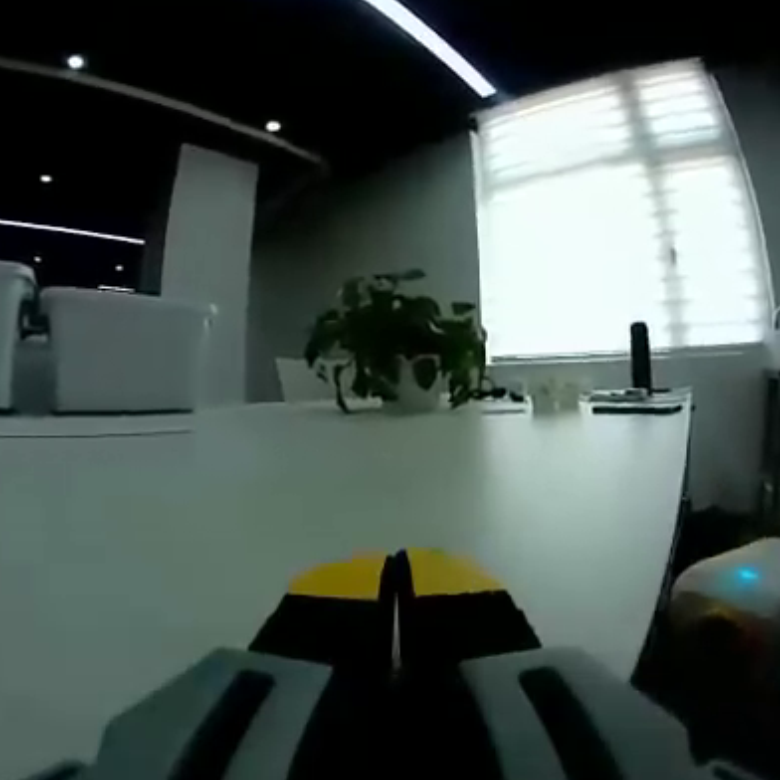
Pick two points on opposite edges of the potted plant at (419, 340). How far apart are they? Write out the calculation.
Physical span ≈ 39.0 cm
Opposite edges: (309, 340), (484, 340)
Span in pixels = 484 − 309 = 175 px
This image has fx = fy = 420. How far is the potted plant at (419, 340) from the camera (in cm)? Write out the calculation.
Depth = focal length × physical span ÷ span in pixels = 420 × 39.0 ÷ 175 = 93.6 cm
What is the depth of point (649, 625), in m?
0.09
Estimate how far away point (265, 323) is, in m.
3.98
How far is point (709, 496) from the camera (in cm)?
157.6
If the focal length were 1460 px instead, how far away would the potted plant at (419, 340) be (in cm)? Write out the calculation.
Depth = focal length × physical span ÷ span in pixels = 1460 × 39.0 ÷ 175 = 325.4 cm
